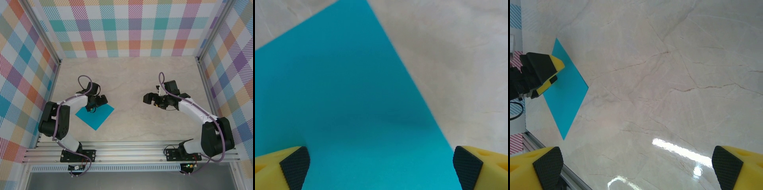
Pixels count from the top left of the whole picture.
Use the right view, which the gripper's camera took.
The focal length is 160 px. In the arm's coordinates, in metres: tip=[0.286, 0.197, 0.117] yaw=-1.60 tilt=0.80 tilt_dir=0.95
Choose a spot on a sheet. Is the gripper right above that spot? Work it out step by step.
Sheet: pixel (566, 99)
Spot straight below the gripper: (699, 122)
Offset right in the image ≈ -0.321 m
Offset up in the image ≈ 0.015 m
Image right, in the arm's axes = (cos(yaw), sin(yaw)) = (cos(-1.60), sin(-1.60)) = (-0.029, -1.000)
Image up, in the arm's axes = (-sin(yaw), cos(yaw)) = (1.000, -0.029)
Move = offset right * image right + offset up * image up = -0.321 * (-0.029, -1.000) + 0.015 * (1.000, -0.029) = (0.024, 0.321) m
Target = tip + move = (0.286, 0.197) + (0.024, 0.321) = (0.310, 0.518) m
Distance to move = sqrt(0.024^2 + 0.321^2) = 0.322 m
Lined up (within 0.02 m)? 0.322 >= 0.02, so no
